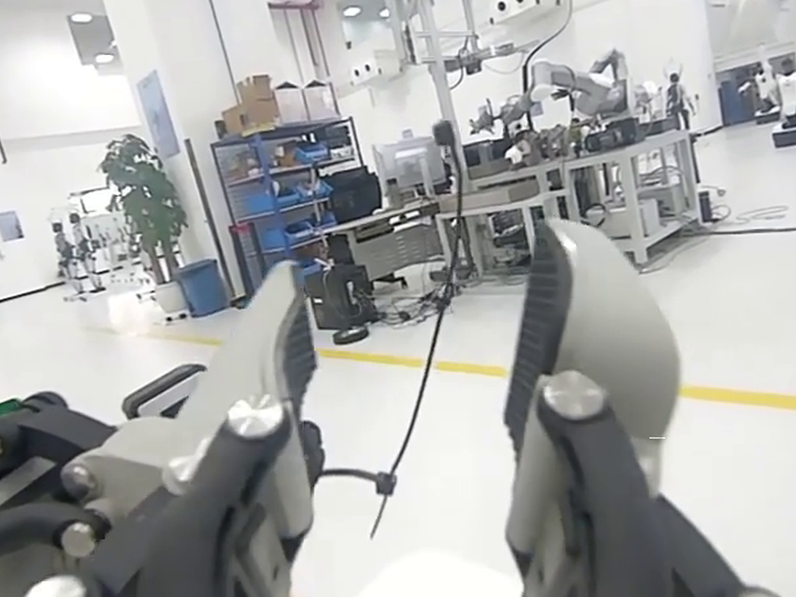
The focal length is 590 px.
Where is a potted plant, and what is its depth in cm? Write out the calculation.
Position in the image: (131, 166)
Edge pixels: (111, 143), (178, 260)
Size in the image = √((178 - 111)² + (260 - 143)²) = 135 px
Actual size ≈ 128.8 cm
Depth = focal length × actual size / size in the image = 590 × 128.8 / 135 = 562.9 cm
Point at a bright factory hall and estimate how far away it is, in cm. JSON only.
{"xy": [68, 8], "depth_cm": 658.1}
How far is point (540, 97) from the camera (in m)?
3.843
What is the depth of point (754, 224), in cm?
408.1
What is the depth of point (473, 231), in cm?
450.1
